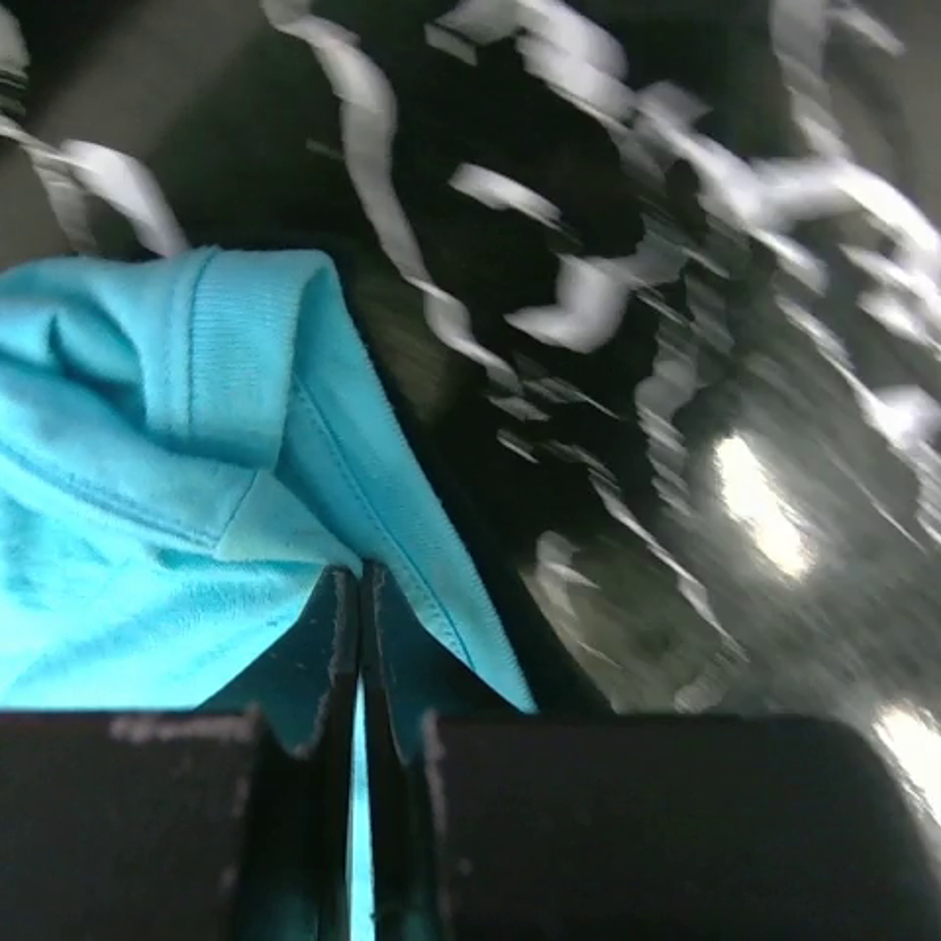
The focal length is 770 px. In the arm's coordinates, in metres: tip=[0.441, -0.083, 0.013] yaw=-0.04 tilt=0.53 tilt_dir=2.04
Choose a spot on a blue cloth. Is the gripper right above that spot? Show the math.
Blue cloth: at (161, 440)
Going straight down, the gripper lands at: (364, 570)
Gap right in the image ≈ -0.031 m
Gap up in the image ≈ 0.031 m
Image right, in the arm's axes = (cos(yaw), sin(yaw)) = (cos(-0.04), sin(-0.04)) = (0.999, -0.040)
Image up, in the arm's axes = (-sin(yaw), cos(yaw)) = (0.040, 0.999)
Move = gap right × image right + gap up × image up = -0.031 × (0.999, -0.040) + 0.031 × (0.040, 0.999) = (-0.030, 0.032) m
Goal = tip + move = (0.441, -0.083) + (-0.030, 0.032) = (0.411, -0.051) m
Length of the move = √((-0.030)² + 0.032²) = 0.044 m
Lined up (within 0.02 m)? 0.044 ≥ 0.02, so no
